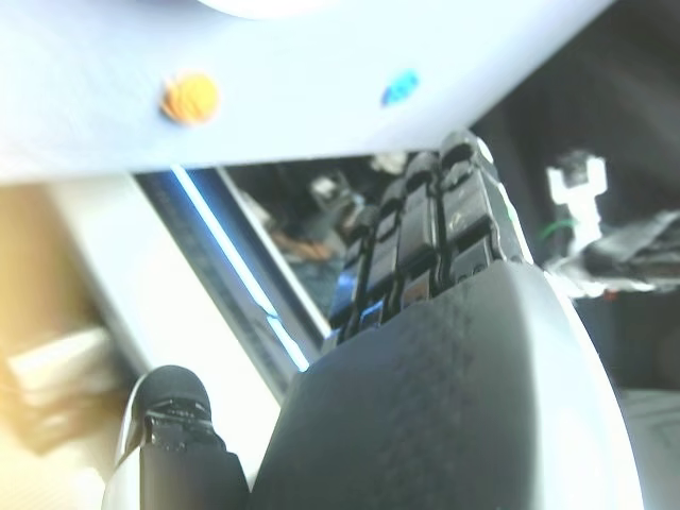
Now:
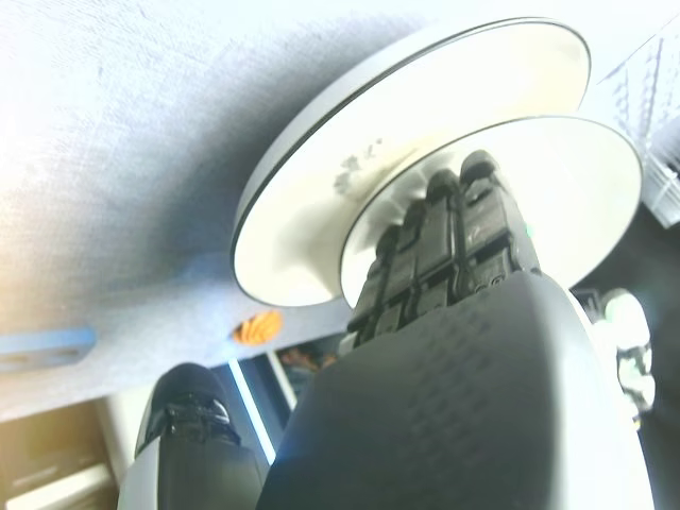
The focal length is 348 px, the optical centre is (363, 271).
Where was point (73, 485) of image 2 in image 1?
[72, 343]
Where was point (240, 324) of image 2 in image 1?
[166, 87]
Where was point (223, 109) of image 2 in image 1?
out of view
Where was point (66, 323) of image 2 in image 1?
out of view
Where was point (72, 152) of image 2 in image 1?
out of view
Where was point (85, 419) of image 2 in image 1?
[68, 286]
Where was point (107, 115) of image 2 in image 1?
out of view
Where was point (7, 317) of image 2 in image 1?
out of view
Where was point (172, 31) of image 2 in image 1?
out of view
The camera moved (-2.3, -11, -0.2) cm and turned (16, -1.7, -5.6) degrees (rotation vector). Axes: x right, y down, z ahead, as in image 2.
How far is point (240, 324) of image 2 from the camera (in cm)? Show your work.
Same point in image 1: (166, 87)
Lens distortion: small
Corrected for the turn = (166, 87) rotated by (-16, 1.7, 5.6) degrees = (211, 184)
Shift in y = 184 - 324 = -140 px
Pixels from centre = 184 - 271 = -87 px
Depth = (focal length * move down - pixels from centre * move ahead) / shift = (348 * (-11) - (-87) * (-0.2)) / (-140) = (-3828 - 17.4) / (-140) = -3845.4 / (-140) = 27.5 cm
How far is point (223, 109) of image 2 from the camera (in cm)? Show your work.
Same point in image 1: out of view, so can't triangulate
Estimated depth ~ 11.4 cm
